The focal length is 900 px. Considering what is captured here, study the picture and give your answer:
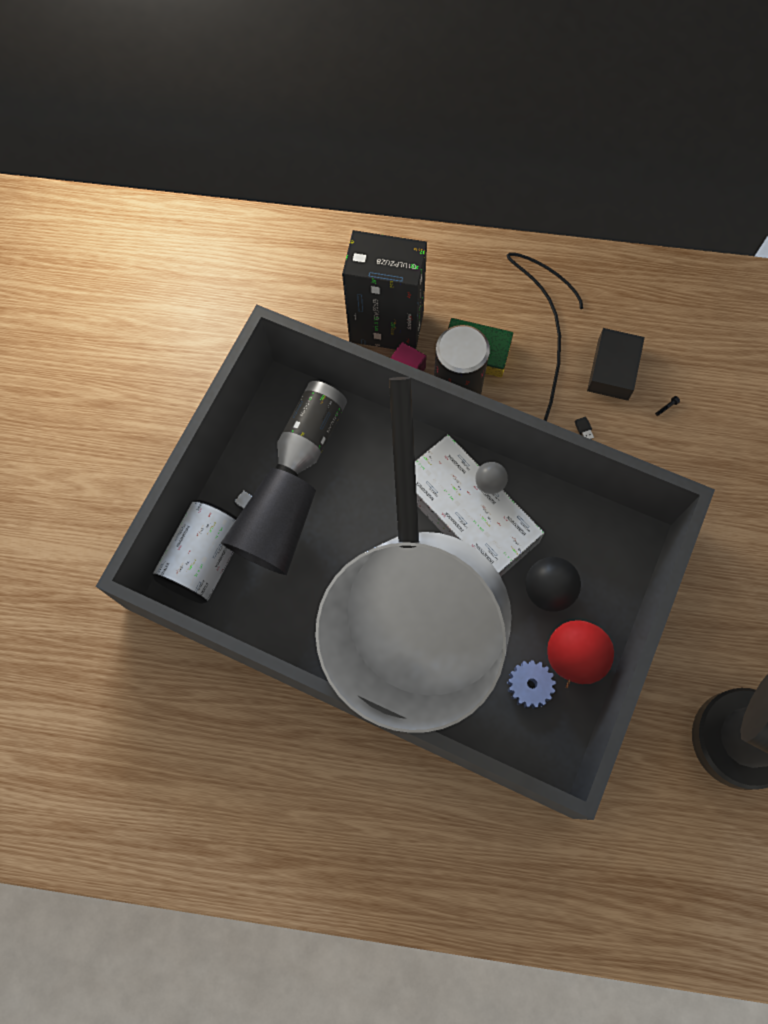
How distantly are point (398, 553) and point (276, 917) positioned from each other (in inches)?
17.12

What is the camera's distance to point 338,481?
3.866 feet

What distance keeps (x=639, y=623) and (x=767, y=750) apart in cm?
23.1

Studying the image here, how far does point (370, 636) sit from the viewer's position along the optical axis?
3.449ft

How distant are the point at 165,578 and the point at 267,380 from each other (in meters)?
0.32

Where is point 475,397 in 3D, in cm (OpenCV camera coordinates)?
(11.1, -13.8, 108.5)

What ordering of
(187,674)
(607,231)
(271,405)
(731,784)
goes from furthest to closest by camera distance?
(607,231), (271,405), (187,674), (731,784)

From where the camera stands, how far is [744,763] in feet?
3.33

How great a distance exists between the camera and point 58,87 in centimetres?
135.1

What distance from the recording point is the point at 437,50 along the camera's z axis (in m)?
1.19

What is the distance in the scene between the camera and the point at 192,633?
1.02m

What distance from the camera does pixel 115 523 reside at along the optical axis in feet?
3.83

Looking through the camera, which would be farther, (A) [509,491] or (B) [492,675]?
(A) [509,491]

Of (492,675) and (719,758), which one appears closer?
(492,675)

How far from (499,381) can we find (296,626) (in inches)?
16.91

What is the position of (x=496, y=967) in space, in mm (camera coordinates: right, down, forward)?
(230, 933, 1839)

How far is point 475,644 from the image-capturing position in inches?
40.38
